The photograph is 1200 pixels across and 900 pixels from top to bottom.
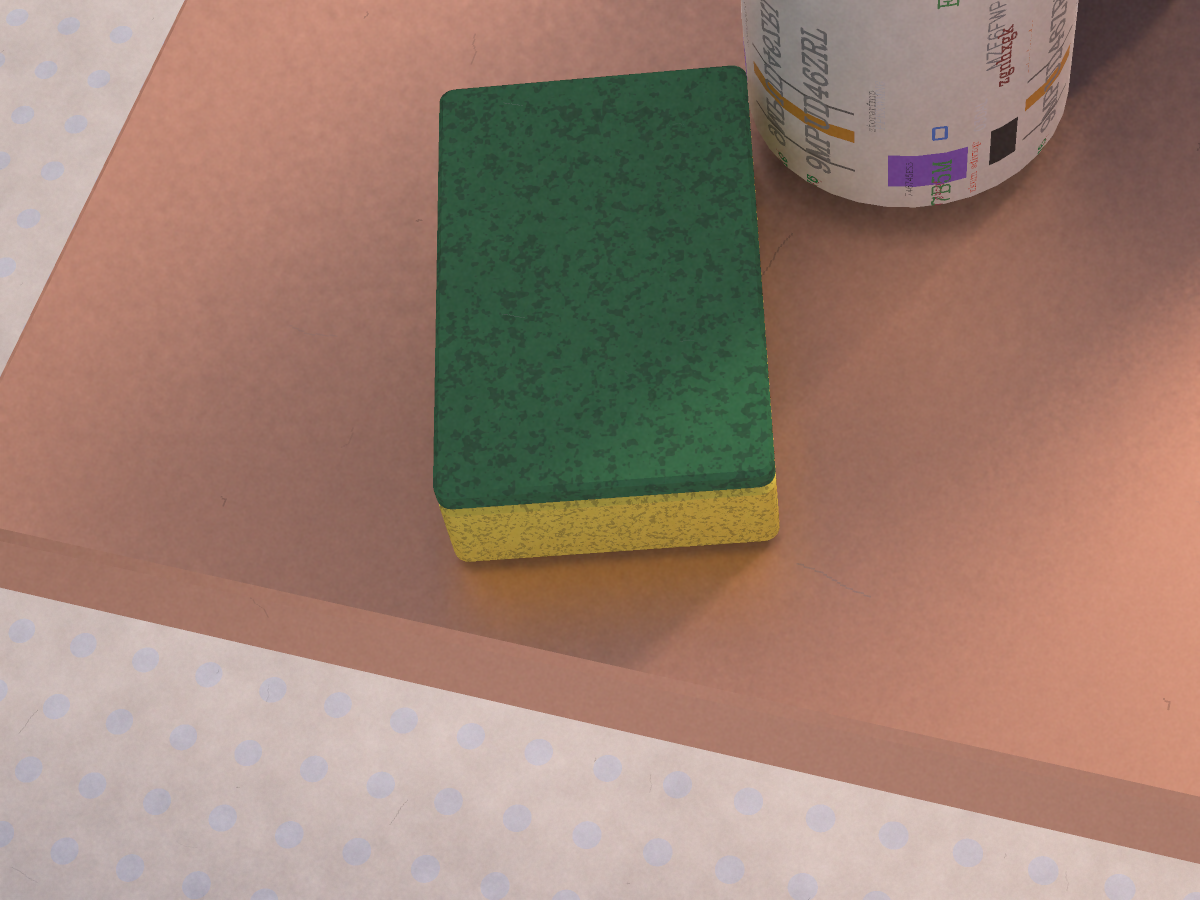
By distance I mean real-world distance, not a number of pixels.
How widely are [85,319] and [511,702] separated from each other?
0.426 ft

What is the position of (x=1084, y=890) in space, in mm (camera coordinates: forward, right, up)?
(1310, 280, -255)

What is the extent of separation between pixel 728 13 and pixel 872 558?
14.8 centimetres

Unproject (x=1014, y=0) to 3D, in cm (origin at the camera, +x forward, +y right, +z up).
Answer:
(44.1, 8.1, 8.7)

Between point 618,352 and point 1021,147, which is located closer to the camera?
point 618,352

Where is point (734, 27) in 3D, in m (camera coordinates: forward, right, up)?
(0.529, 0.031, 0.099)

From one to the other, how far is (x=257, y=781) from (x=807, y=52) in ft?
3.332

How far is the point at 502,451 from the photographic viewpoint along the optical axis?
1.453ft

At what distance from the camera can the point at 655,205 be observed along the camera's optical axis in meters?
0.469

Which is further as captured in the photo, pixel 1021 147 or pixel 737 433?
pixel 1021 147

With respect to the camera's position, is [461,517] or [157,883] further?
[157,883]

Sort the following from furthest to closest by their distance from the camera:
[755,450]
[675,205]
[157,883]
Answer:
[157,883] → [675,205] → [755,450]

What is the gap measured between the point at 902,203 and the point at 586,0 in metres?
0.100

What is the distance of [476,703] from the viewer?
141.1 centimetres

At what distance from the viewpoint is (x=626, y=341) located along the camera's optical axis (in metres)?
0.453

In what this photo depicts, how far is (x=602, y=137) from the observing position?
480 millimetres

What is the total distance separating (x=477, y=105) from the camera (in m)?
0.488

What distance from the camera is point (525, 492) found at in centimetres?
43.8

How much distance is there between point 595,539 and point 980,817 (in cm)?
93.4

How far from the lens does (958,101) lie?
461mm

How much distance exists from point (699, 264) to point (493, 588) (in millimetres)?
78

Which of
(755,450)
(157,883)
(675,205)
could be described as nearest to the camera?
(755,450)

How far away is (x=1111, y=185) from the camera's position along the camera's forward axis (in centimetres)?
49.5
